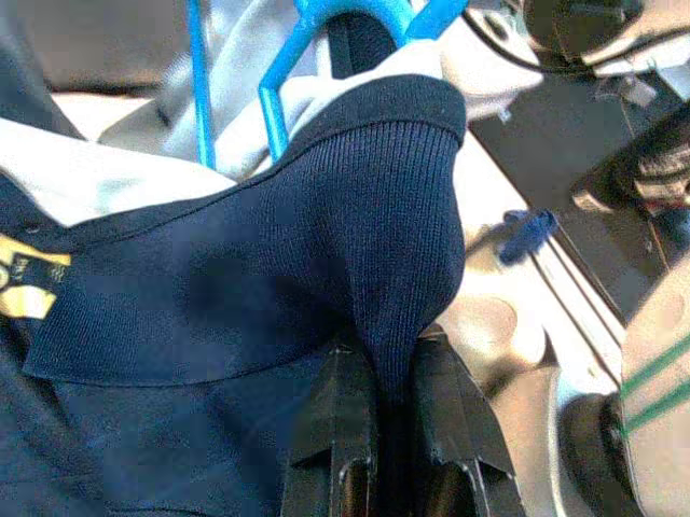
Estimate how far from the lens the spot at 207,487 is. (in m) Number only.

0.11

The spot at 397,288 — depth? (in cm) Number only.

8

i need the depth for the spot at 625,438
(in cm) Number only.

23

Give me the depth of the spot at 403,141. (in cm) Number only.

7

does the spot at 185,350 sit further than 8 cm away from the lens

Yes

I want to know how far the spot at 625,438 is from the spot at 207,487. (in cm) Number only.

22

